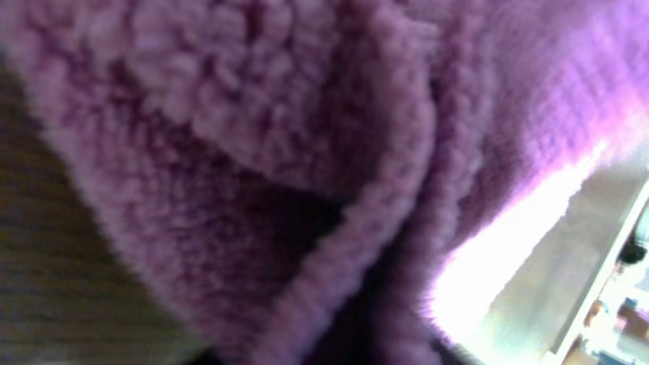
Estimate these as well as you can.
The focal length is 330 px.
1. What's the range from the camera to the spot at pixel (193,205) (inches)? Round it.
It's 3 in away.
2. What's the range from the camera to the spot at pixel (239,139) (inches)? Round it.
It's 3 in away.
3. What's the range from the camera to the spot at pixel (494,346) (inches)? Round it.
It's 13 in away.
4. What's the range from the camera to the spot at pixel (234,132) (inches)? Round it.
It's 3 in away.
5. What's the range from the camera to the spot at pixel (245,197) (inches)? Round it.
It's 3 in away.
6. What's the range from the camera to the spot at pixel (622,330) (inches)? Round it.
It's 55 in away.
